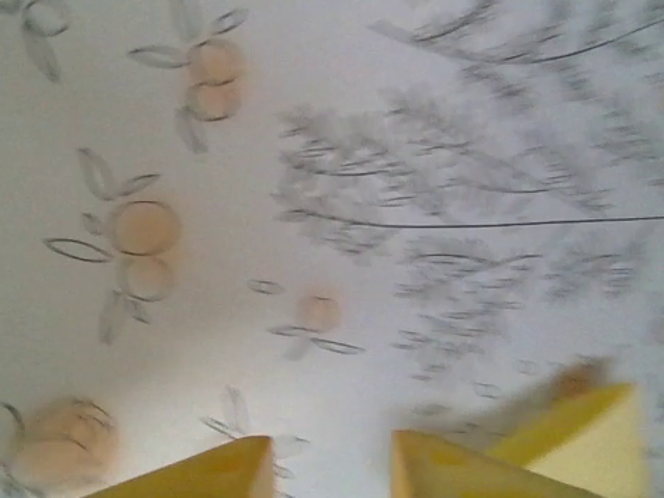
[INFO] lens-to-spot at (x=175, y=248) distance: 0.111 m
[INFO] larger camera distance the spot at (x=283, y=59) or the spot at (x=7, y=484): the spot at (x=283, y=59)
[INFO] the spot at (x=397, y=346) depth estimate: 0.136 m
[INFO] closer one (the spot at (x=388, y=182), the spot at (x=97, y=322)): the spot at (x=97, y=322)
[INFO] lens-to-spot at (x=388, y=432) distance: 0.136 m
